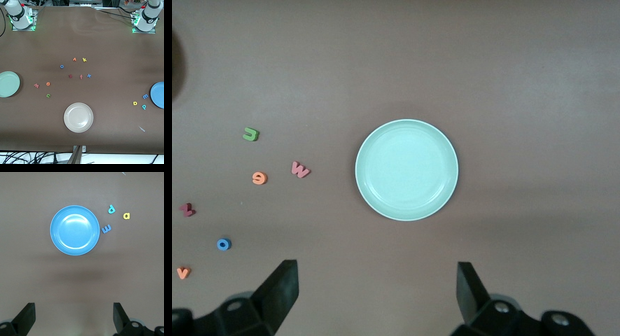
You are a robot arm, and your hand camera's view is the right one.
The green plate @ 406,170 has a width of 20.0 centimeters.
